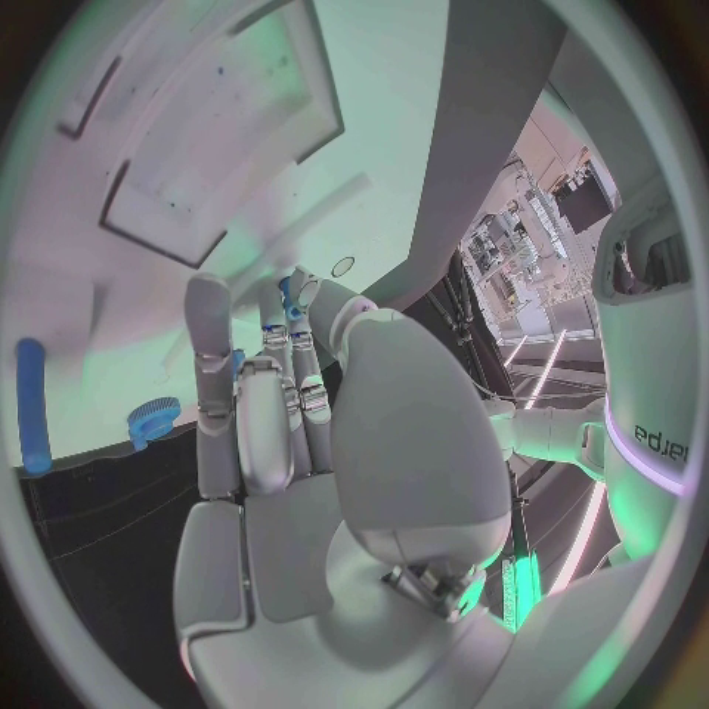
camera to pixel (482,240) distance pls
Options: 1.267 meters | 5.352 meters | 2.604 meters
2.604 meters

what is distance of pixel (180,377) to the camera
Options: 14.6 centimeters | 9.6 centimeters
14.6 centimeters

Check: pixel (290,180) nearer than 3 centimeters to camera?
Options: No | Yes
No

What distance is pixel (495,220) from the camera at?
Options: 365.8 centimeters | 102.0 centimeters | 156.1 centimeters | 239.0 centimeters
239.0 centimeters

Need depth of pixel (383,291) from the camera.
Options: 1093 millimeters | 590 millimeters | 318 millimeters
318 millimeters

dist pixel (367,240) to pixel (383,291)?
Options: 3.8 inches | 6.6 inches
6.6 inches

